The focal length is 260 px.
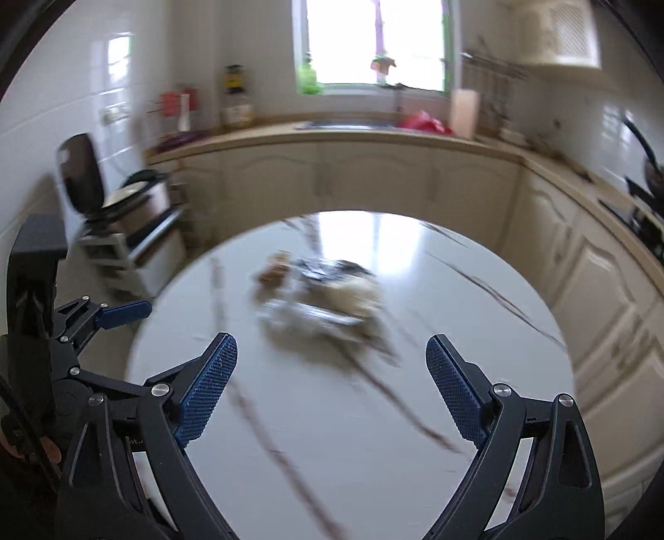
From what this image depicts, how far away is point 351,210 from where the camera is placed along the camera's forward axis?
1051 millimetres

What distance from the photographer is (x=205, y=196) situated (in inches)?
41.78

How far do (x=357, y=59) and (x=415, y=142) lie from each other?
864 millimetres

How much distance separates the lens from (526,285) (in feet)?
1.041

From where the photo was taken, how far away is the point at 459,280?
33.9 centimetres

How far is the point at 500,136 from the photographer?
118.9 cm

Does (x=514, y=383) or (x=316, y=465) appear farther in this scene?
(x=514, y=383)

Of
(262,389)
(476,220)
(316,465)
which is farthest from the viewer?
(476,220)

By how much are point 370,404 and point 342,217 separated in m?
0.359

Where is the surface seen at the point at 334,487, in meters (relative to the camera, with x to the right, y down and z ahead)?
(0.003, 0.172, 0.148)

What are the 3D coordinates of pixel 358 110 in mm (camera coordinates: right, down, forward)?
(162, -913, 1271)

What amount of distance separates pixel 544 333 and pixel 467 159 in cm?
84.7

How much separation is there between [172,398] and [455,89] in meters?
1.787

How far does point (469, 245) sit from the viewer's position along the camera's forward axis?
407 millimetres

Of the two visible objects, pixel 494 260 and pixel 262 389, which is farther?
pixel 494 260

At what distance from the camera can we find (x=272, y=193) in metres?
1.036

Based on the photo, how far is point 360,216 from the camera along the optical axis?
49.2 cm
